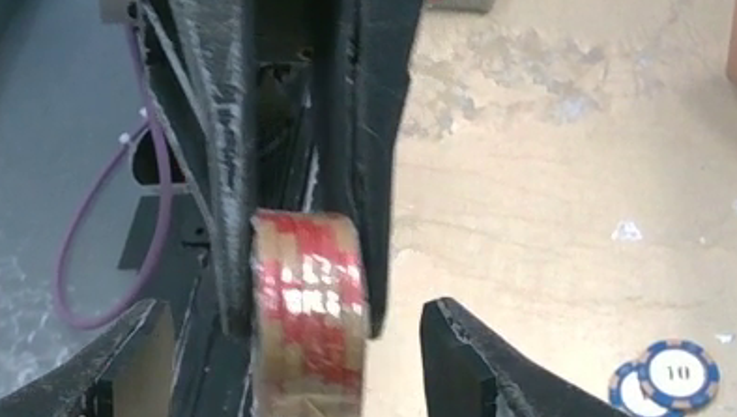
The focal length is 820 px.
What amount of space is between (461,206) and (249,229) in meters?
0.402

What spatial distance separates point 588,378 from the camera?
0.451m

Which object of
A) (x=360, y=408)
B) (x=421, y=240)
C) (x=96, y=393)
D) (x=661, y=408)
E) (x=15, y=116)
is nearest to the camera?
(x=96, y=393)

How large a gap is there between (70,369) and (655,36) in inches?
22.32

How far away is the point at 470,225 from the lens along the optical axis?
53.2 centimetres

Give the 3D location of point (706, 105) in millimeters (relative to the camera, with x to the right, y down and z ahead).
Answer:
(218, -66, 546)

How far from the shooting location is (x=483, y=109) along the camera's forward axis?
591mm

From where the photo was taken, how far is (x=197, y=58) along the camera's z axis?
5.68 inches

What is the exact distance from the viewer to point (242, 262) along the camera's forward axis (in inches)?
5.84

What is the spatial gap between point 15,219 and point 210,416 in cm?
25.9

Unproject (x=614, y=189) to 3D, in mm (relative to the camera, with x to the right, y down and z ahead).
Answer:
(153, -11, 522)

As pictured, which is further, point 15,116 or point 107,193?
point 15,116

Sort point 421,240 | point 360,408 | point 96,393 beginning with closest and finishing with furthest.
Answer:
point 96,393 < point 360,408 < point 421,240

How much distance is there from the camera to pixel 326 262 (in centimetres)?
13.7

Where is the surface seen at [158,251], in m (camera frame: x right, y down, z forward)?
(-0.150, 0.031, 0.568)

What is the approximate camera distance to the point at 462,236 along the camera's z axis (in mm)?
528

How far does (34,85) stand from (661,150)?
0.533m

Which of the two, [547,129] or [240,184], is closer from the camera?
[240,184]

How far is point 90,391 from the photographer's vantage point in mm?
93

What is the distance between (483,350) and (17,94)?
0.710m

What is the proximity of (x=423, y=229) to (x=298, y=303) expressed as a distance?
0.408 m

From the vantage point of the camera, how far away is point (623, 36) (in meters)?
0.602

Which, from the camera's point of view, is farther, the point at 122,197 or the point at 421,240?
the point at 122,197
